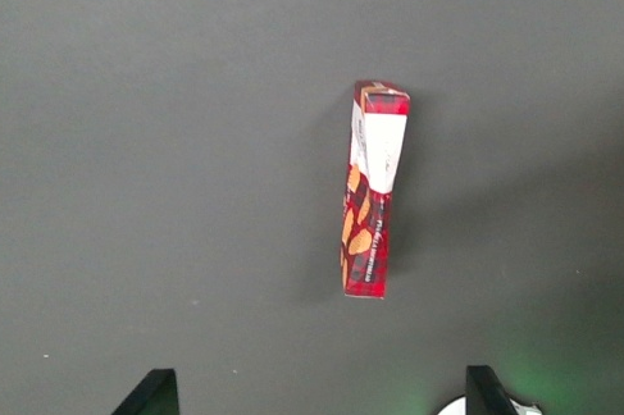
Q: Relative to the gripper, where exactly is the red cookie box at x=374, y=187: left/right, above/below, ahead/behind?
A: right by 3.3 centimetres; up by 2.4 centimetres; forward by 31.8 centimetres
